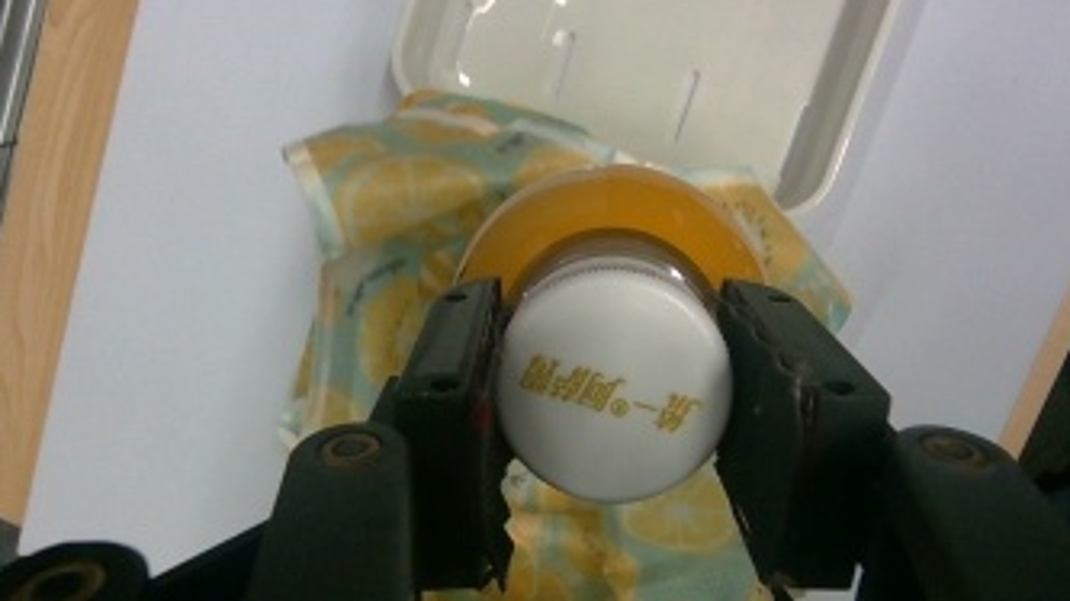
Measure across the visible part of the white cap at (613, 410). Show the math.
Real size ≈ 3.3 cm
Opposite edges: (613, 258), (613, 499)
Size in the image = 499 - 258 = 241 px
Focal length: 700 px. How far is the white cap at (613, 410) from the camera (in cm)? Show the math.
Depth = focal length * real size / size in the image = 700 * 3.3 / 241 = 9.6 cm
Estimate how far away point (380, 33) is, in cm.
36.0
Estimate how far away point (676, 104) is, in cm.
34.0
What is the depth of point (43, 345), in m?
0.437
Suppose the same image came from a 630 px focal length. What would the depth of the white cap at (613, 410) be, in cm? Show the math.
Depth = focal length * real size / size in the image = 630 * 3.3 / 241 = 8.6 cm
